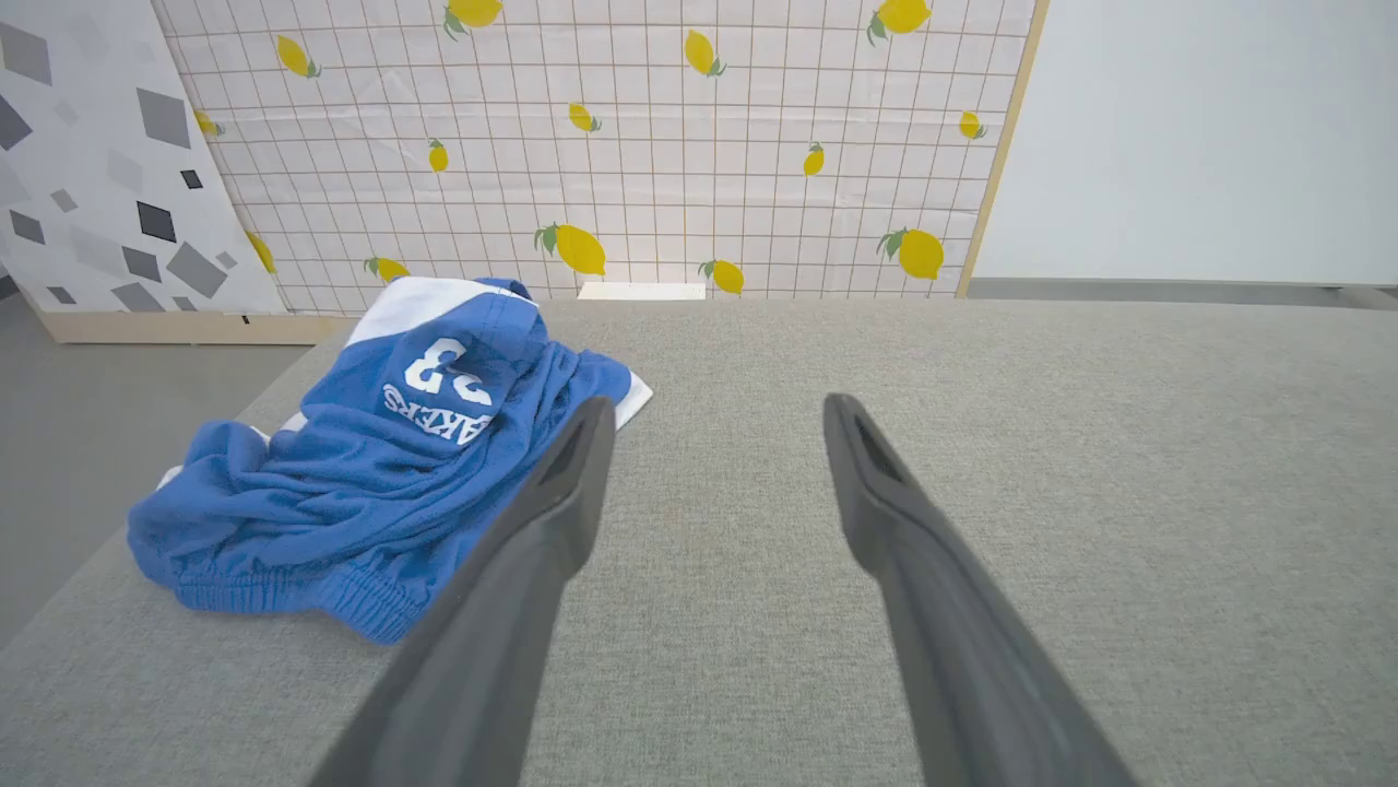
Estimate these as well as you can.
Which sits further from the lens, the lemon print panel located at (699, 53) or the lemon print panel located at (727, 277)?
The lemon print panel located at (727, 277).

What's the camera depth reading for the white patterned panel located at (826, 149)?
81.4 cm.

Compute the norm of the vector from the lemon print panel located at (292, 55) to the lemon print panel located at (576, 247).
47.8 cm.

